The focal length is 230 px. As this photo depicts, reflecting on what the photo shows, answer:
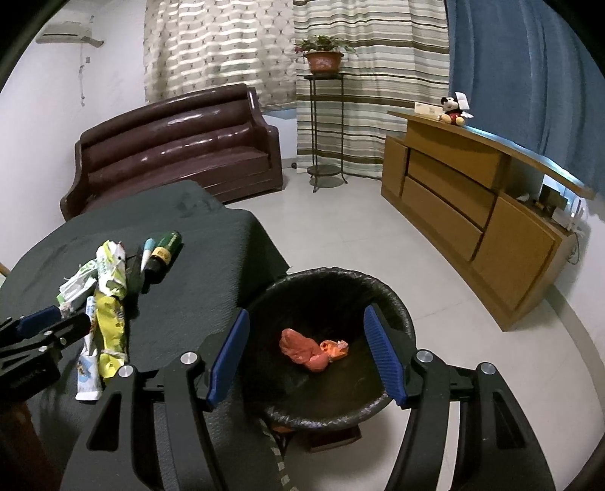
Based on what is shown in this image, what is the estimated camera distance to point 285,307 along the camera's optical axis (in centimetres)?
36.6

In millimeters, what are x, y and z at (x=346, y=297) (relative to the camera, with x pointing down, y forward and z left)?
(68, 361, -64)

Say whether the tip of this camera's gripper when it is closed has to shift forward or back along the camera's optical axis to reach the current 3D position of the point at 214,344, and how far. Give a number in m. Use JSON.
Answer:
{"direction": "back", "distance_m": 0.046}

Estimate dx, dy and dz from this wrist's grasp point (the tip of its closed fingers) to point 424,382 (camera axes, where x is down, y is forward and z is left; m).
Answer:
(0.005, -0.070, -0.037)

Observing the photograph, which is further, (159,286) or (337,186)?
(337,186)

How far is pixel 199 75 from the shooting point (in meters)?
1.533

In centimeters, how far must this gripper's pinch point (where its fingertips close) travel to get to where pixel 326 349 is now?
28.2

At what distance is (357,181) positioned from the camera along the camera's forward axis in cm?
194.8

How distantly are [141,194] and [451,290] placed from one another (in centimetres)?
123.3

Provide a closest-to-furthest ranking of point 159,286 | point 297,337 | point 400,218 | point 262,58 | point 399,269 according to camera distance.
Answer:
1. point 159,286
2. point 297,337
3. point 399,269
4. point 400,218
5. point 262,58

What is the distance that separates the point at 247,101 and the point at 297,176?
2.964 ft

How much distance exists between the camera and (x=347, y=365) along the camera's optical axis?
1.109 ft

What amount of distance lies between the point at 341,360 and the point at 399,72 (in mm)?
1950

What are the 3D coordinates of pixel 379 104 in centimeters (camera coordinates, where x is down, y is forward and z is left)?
(-122.7, 153.2, -59.7)

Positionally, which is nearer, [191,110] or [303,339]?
[303,339]

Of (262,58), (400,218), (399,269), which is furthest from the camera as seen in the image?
(262,58)

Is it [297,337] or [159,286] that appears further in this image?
[297,337]

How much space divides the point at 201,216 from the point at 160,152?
189.4cm

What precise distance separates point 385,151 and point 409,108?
0.492 metres

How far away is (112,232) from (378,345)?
44.5 centimetres

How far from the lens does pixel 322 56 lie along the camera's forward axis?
1.178m

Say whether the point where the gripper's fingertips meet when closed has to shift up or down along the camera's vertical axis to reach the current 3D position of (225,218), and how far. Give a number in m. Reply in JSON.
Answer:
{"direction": "up", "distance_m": 0.086}

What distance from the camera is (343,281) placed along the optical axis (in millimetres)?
352

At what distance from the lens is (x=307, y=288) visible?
1.209 ft

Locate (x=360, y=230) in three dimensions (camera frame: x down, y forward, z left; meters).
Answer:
(-0.142, 1.342, -0.319)

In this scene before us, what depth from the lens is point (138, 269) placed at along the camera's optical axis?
0.688 feet

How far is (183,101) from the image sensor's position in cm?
154.1
